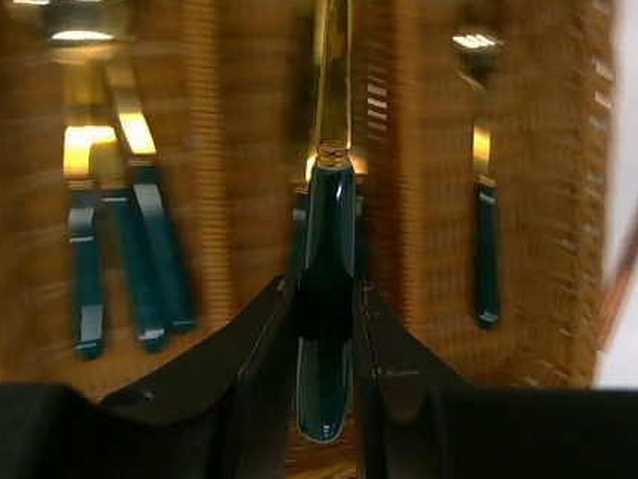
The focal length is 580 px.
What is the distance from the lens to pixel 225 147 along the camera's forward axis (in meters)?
0.28

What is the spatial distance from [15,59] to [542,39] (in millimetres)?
249

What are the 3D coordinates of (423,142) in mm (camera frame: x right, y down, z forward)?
(55, -51, 303)

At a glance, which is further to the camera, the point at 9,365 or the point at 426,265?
the point at 426,265

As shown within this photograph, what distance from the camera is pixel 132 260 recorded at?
274 millimetres

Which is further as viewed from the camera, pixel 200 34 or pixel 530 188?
pixel 530 188

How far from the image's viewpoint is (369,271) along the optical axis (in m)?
0.30

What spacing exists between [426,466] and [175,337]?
0.27 metres

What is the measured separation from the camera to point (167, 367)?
0.291ft

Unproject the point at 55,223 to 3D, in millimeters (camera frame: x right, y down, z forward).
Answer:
(-120, -7, 268)

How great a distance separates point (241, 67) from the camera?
0.27 m

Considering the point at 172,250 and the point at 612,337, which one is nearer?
the point at 172,250

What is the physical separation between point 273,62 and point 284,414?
20.3 centimetres

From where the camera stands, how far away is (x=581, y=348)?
29.9 cm

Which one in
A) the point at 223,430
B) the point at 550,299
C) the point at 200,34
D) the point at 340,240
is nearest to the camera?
the point at 223,430

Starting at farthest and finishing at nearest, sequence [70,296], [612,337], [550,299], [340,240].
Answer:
[612,337] > [550,299] > [70,296] > [340,240]

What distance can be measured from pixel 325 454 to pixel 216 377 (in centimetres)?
22.6

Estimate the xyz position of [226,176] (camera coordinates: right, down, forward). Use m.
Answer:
(-0.045, -0.031, 0.285)

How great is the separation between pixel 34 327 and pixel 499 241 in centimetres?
24.4

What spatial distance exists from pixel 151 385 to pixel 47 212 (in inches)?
8.40

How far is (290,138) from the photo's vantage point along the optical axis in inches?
11.28

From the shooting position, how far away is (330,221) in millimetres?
131

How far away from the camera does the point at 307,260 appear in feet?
0.44
